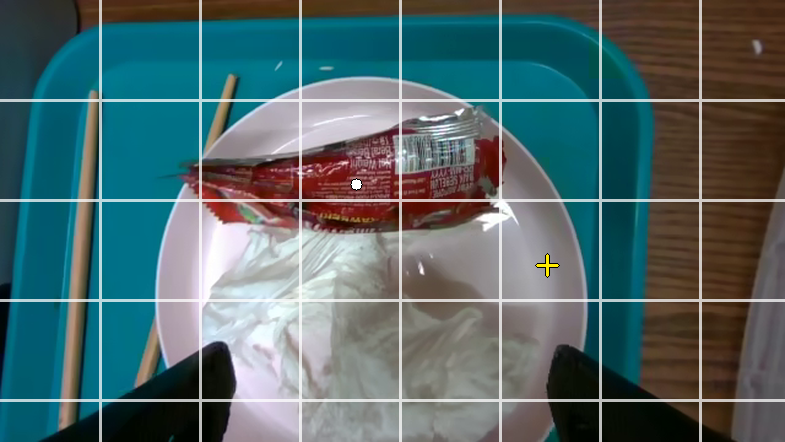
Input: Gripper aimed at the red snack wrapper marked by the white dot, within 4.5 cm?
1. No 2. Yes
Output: 2
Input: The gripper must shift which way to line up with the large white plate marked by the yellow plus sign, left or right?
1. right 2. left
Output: 1
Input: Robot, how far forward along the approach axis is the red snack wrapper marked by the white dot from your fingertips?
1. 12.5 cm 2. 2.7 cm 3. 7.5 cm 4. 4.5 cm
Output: 3
